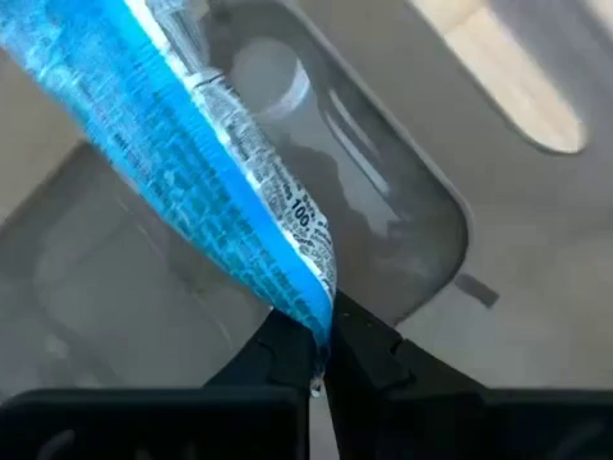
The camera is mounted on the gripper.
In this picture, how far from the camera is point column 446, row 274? 5.8 in.
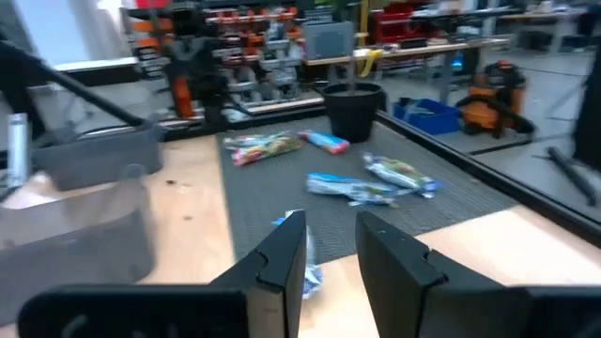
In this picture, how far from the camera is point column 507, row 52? 173.7 in.
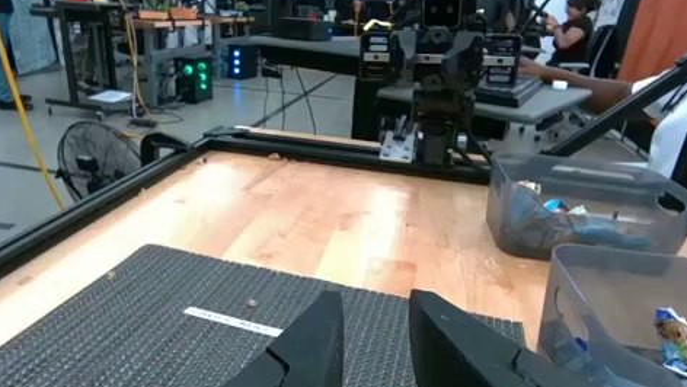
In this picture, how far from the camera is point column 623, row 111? 26.4 in.
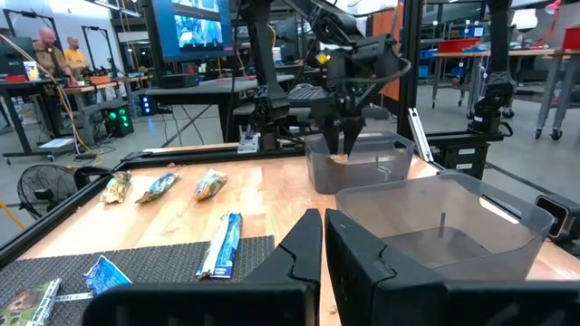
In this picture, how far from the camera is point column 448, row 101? 161.0 in.
